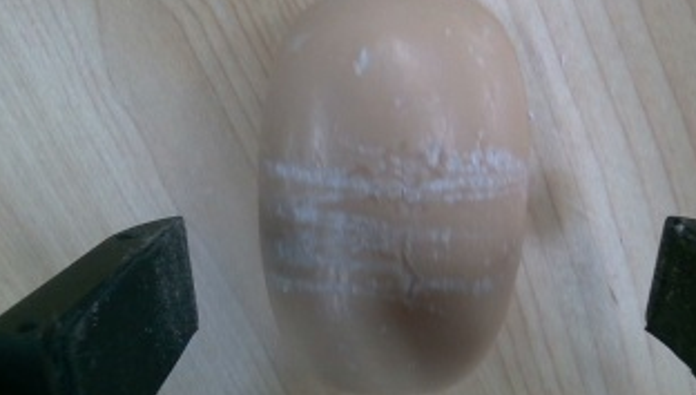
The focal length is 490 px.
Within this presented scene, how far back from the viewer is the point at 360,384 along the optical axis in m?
0.085

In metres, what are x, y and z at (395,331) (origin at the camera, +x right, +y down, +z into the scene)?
(0.008, 0.023, 0.080)

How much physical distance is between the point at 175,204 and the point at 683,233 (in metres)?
0.111

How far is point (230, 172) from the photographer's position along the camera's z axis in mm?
123

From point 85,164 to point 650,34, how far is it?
0.454 feet

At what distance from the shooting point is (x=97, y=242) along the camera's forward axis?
0.129 m

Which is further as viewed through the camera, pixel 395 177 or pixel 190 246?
pixel 190 246

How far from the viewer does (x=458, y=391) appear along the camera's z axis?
12.9 centimetres

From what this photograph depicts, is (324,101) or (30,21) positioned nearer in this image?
(324,101)

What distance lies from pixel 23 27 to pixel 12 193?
1.58 inches

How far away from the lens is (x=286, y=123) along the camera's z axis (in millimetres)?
83

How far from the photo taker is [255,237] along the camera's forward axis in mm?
125

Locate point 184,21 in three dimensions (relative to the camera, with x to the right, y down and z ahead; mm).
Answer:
(-38, -41, 119)

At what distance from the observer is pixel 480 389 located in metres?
0.128

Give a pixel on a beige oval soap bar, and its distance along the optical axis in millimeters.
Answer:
[395, 181], 76 millimeters

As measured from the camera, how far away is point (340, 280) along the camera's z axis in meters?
0.081

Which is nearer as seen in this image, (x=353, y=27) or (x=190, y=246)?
(x=353, y=27)

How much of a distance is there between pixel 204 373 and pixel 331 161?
85mm
